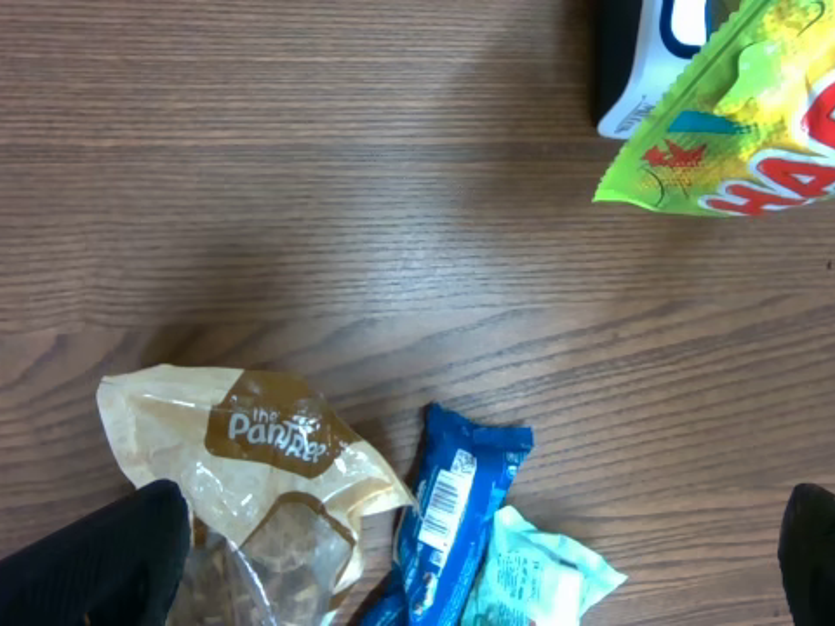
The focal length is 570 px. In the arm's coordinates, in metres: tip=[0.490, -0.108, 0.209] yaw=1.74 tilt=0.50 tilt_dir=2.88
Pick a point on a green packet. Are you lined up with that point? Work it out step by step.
Green packet: pixel (547, 579)
Where the gripper would land: (385, 374)
Error right in the image ~ 0.078 m
Error up in the image ~ -0.100 m
Image right, in the arm's axes = (cos(yaw), sin(yaw)) = (cos(1.74), sin(1.74)) = (-0.168, 0.986)
Image up, in the arm's axes = (-sin(yaw), cos(yaw)) = (-0.986, -0.168)
Move = error right * image right + error up * image up = 0.078 * (-0.168, 0.986) + (-0.100) * (-0.986, -0.168) = (0.085, 0.094) m
New position = tip + move = (0.490, -0.108) + (0.085, 0.094) = (0.575, -0.014) m
Length of the move = sqrt(0.085**2 + 0.094**2) = 0.127 m
Lined up (within 0.02 m)? 0.127 >= 0.02, so no
